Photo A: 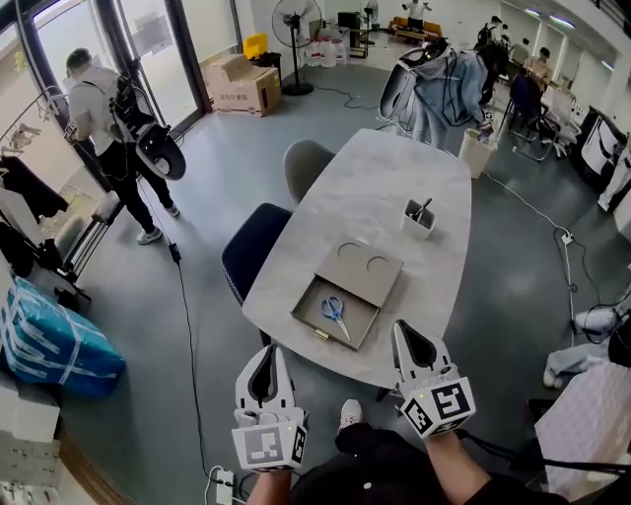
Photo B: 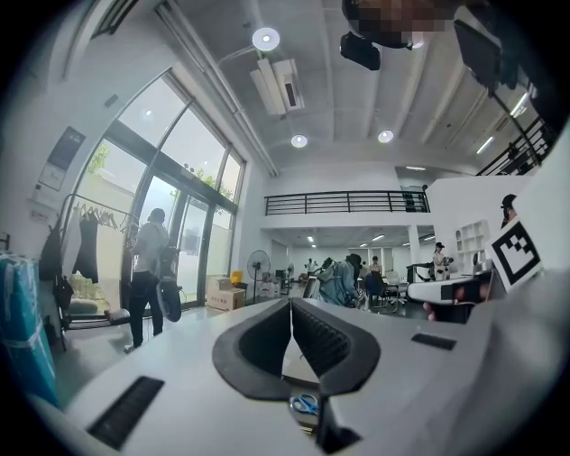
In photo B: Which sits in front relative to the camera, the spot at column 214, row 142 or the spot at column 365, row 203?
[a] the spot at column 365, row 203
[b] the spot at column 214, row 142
[b] the spot at column 214, row 142
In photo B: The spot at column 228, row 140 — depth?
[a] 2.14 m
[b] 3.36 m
[b] 3.36 m
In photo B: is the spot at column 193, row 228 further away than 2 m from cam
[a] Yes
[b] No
[a] Yes
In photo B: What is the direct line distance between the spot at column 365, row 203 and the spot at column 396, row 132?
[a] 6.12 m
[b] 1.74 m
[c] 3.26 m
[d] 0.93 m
[c] 3.26 m
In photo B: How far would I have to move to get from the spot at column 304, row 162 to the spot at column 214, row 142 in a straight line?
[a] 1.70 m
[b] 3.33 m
[b] 3.33 m
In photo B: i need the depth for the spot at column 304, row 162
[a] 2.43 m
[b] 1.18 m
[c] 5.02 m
[c] 5.02 m
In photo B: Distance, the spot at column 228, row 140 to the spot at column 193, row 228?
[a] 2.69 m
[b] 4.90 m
[a] 2.69 m
